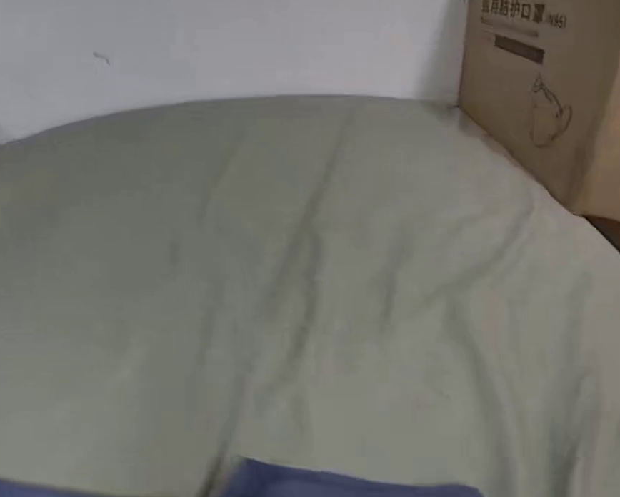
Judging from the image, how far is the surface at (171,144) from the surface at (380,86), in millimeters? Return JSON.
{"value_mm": 592}
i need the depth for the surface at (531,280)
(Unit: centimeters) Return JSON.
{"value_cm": 39.6}
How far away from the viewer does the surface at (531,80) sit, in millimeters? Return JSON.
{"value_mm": 678}
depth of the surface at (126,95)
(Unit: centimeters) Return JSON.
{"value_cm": 101.1}
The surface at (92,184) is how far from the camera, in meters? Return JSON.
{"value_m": 0.596}
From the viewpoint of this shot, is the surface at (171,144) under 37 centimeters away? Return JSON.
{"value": false}
